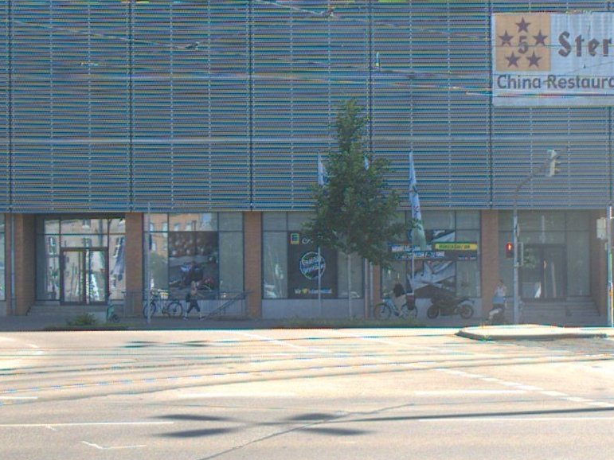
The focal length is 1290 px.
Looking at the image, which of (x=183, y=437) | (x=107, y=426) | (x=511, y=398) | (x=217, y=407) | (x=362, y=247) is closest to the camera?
(x=183, y=437)

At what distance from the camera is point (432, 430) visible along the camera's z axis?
478 inches

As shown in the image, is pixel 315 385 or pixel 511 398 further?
pixel 315 385

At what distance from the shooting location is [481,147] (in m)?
57.5

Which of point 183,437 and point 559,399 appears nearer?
point 183,437

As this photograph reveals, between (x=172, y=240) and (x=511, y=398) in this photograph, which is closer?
(x=511, y=398)

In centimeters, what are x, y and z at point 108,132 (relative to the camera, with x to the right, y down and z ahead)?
(-889, -416, 5829)

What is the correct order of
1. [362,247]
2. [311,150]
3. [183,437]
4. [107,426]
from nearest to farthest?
[183,437] < [107,426] < [362,247] < [311,150]

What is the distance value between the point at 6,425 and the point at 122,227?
4825cm

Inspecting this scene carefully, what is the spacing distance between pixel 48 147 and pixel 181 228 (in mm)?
6742

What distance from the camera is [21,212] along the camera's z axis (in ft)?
190

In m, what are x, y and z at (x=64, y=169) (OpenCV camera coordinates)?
(-10.85, -2.55, 58.06)

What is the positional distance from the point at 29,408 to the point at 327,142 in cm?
4393

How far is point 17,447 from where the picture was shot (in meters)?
11.0

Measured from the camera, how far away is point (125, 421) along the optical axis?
12.9 metres

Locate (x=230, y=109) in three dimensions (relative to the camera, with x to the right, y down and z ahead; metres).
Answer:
(-3.40, -5.15, 57.93)

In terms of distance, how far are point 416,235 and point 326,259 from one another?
15.5 feet

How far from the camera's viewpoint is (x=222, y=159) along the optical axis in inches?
2276

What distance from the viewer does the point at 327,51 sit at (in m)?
58.1

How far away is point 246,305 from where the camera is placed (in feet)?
191

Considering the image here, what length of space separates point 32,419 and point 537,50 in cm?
4719

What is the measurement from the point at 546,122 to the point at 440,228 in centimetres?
656

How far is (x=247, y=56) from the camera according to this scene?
191ft
